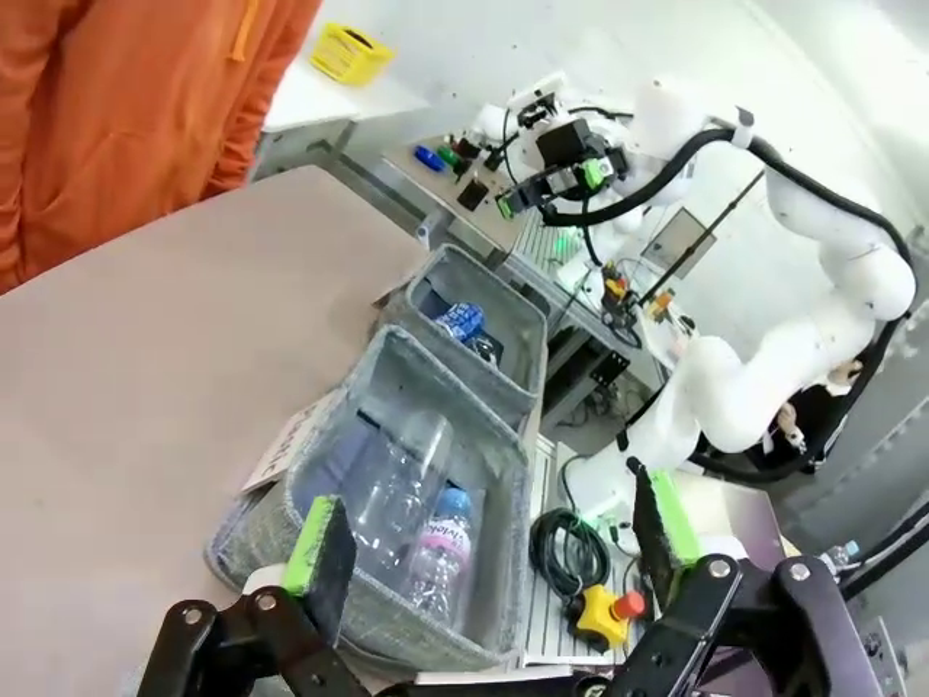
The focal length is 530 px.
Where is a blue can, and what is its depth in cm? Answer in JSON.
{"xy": [462, 312], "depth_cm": 78.7}
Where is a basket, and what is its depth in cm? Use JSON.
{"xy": [350, 57], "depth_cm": 180.5}
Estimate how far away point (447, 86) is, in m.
3.150
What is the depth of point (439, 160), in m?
2.042
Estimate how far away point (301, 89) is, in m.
1.319
